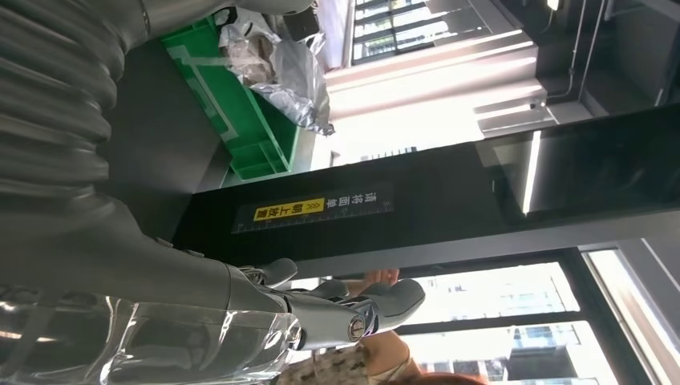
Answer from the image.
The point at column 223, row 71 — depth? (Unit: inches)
Roughly 21.0in.
